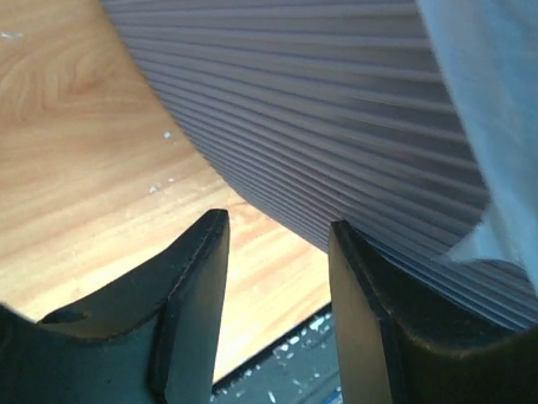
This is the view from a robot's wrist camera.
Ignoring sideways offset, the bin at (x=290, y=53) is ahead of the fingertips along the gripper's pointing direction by 1 centimetre.
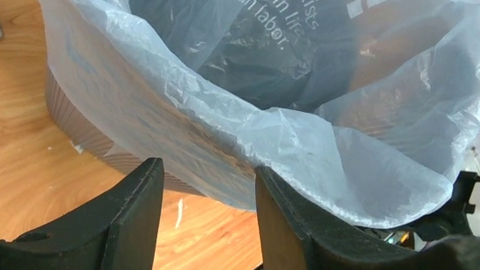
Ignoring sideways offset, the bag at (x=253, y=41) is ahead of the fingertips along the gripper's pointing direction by 15 centimetres.
